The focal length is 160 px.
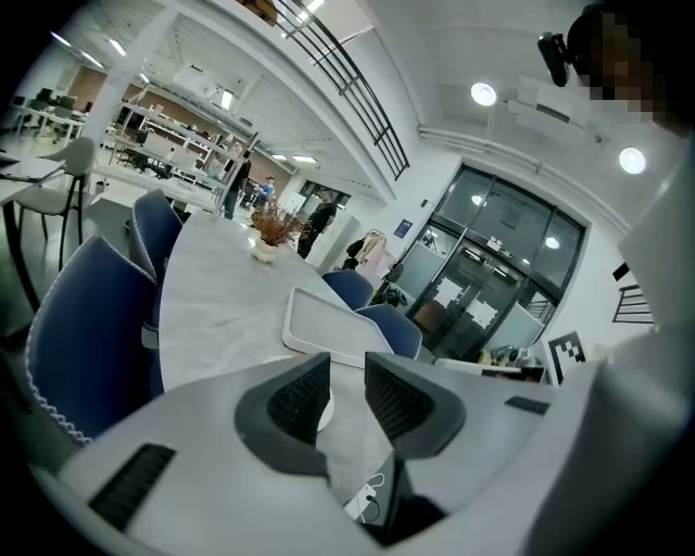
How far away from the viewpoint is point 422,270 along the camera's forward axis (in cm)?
362.3

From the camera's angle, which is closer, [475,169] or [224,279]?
[224,279]

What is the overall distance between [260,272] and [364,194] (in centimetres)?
473.8

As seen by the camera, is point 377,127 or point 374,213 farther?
point 374,213

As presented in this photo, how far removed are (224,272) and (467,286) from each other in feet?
12.819

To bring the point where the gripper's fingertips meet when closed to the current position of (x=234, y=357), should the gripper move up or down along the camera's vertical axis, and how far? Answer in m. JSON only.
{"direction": "down", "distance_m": 0.097}

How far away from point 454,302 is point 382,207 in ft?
9.581

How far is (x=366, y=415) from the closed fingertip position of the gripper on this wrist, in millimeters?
306

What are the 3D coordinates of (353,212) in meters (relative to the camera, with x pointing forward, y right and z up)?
(4.681, 0.199, 1.840)

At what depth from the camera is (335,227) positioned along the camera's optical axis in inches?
172.19

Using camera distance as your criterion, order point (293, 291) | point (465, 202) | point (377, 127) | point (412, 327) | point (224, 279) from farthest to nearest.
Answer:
point (465, 202), point (377, 127), point (412, 327), point (293, 291), point (224, 279)

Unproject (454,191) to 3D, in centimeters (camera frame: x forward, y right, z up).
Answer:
(348.4, 274.2, 210.9)

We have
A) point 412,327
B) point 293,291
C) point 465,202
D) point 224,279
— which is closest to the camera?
point 224,279

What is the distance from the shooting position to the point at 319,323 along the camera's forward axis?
490 mm

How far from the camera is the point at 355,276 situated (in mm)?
1198

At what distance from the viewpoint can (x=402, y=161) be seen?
3.738 meters

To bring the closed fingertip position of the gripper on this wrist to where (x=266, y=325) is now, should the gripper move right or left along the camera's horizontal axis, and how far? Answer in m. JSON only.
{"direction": "left", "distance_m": 0.202}

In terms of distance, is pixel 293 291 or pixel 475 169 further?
pixel 475 169

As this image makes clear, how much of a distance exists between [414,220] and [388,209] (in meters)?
0.815

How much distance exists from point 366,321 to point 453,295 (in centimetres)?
331.0

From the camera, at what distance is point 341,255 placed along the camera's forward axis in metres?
4.583

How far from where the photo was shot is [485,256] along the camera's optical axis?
2874mm

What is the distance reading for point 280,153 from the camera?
15.064 feet

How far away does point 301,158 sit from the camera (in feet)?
13.221

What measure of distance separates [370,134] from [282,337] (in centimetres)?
393.0

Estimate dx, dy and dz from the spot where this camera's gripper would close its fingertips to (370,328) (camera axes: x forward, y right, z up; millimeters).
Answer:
(550, 92, -173)

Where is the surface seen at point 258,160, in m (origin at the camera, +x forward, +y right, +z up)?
(4.772, -3.142, 4.098)
